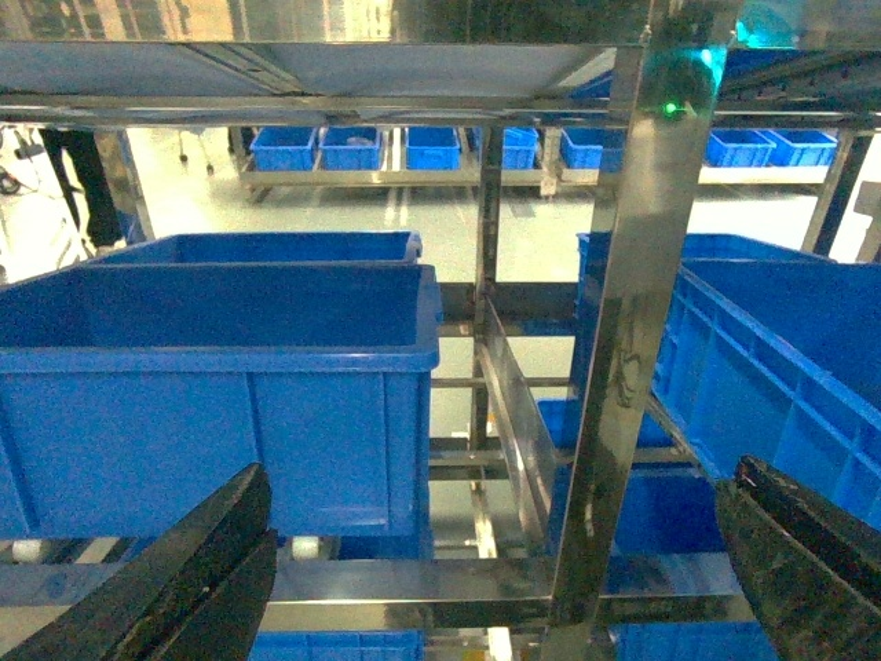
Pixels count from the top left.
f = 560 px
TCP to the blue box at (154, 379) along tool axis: 26 centimeters
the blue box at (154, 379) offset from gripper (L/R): left by 23 centimeters
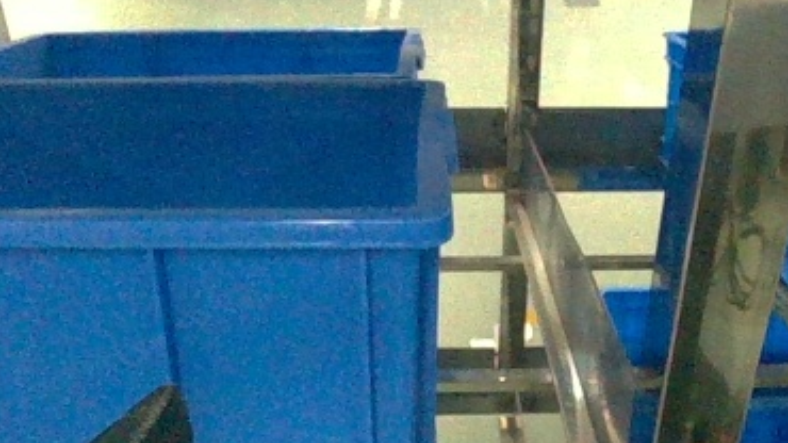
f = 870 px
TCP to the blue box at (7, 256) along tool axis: 26 centimeters
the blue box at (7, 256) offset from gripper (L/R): left by 23 centimeters
